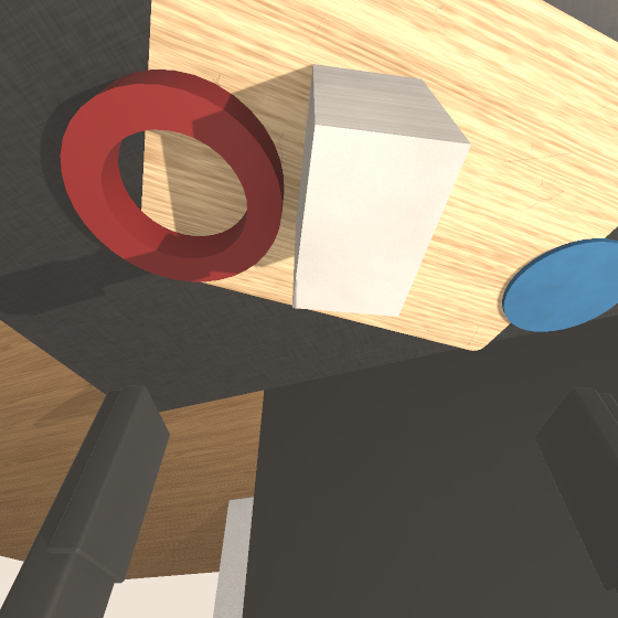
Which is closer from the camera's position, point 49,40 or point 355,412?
point 49,40

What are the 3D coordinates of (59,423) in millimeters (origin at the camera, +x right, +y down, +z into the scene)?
(-1219, 557, 1824)

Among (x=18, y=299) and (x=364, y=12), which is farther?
(x=18, y=299)

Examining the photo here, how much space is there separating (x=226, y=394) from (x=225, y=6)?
31.7 cm

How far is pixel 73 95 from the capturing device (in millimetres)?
187

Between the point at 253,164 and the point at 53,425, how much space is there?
2.157 metres

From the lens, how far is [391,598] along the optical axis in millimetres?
481

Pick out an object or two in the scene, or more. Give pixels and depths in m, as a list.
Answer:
- coaster (564, 286): 0.273 m
- block (370, 189): 0.139 m

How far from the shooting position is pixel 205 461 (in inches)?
84.73

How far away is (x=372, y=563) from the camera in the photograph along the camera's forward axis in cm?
51.4

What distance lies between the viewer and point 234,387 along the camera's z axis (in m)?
0.377

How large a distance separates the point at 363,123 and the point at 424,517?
1.823 ft

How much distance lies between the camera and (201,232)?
0.802 ft

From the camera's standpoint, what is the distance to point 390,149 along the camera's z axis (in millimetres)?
128

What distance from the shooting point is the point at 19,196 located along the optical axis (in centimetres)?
22.7

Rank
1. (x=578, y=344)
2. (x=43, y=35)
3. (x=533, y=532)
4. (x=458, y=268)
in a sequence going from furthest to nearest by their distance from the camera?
1. (x=578, y=344)
2. (x=533, y=532)
3. (x=458, y=268)
4. (x=43, y=35)

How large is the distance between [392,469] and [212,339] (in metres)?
0.408

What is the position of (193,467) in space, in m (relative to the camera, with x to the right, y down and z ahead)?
(-0.681, 0.935, 2.208)
